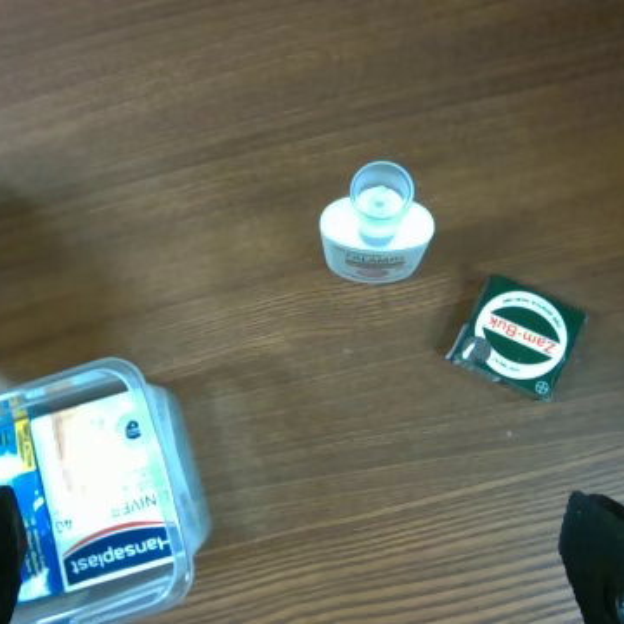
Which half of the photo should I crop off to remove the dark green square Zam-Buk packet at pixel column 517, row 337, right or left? Right.
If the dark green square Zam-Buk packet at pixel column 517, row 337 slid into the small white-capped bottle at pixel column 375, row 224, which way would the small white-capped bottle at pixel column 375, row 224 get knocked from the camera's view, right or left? Left.
